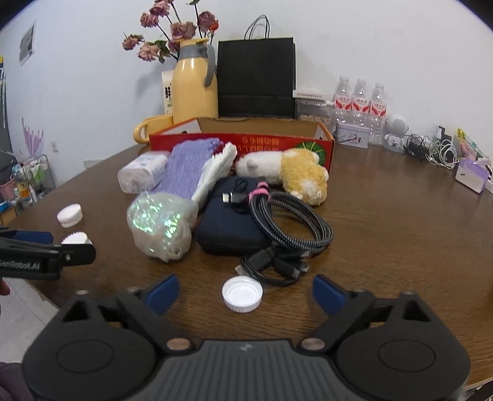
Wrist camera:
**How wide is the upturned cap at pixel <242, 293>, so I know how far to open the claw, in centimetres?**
About 3 cm, judging by the image.

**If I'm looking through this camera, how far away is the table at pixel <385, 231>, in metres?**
Estimated at 0.25 m.

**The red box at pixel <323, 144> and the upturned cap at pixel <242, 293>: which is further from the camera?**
The red box, it's more distant.

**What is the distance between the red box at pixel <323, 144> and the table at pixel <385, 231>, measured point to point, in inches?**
The distance is about 7 in.

